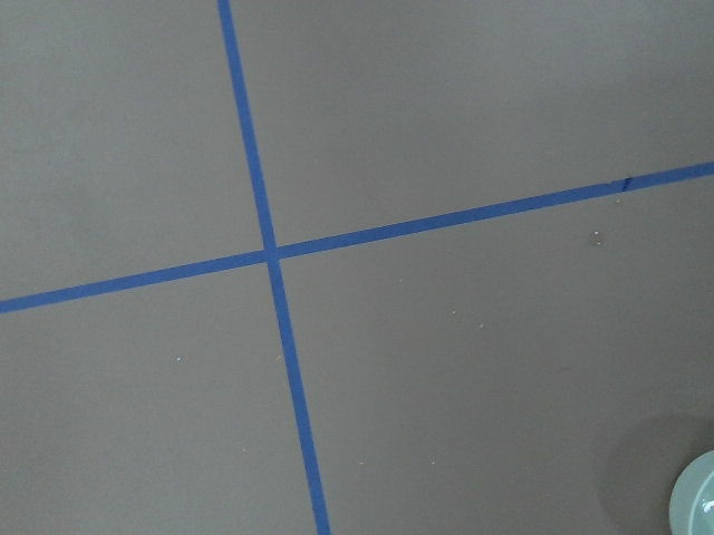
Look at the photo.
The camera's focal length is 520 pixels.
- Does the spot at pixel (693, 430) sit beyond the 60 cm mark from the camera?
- no
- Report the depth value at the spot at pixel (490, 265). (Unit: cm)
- 40.0 cm
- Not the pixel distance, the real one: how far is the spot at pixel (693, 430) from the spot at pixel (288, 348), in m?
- 0.311 m
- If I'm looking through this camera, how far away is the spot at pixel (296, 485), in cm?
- 39.7 cm
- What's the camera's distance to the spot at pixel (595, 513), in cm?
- 38.6 cm
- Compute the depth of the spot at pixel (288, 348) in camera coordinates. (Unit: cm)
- 40.3 cm
